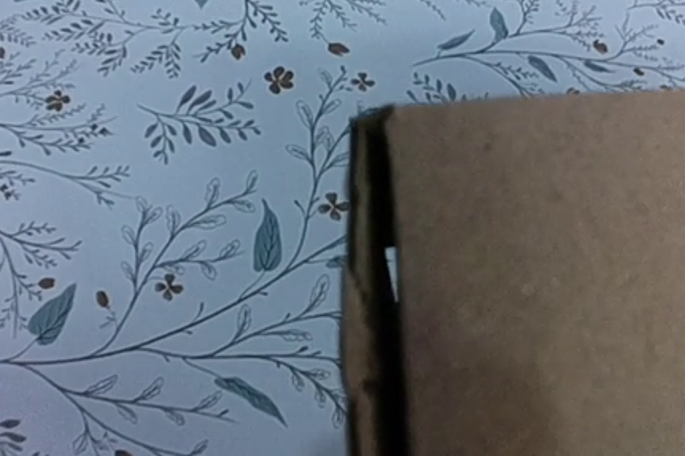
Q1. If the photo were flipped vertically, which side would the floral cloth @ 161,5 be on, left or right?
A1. left

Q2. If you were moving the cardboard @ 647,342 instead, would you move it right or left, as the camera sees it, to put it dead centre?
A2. left

